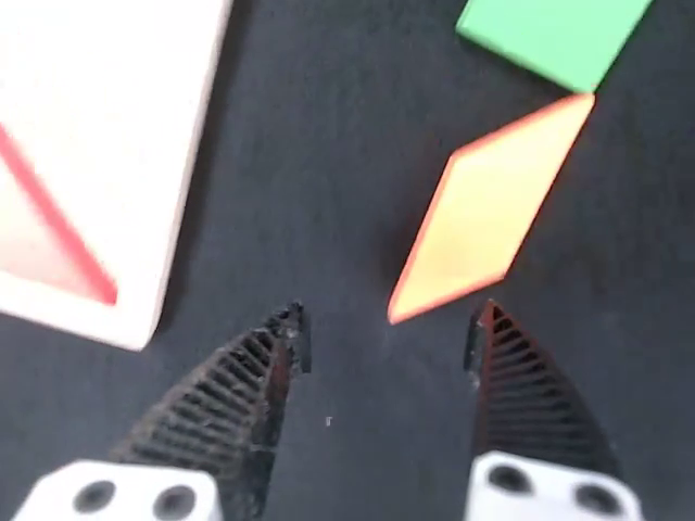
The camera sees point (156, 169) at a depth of 13.1 centimeters.
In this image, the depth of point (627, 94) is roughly 12.6 centimeters.
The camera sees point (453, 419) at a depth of 16.8 centimeters.
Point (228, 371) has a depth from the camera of 10.1 centimeters.
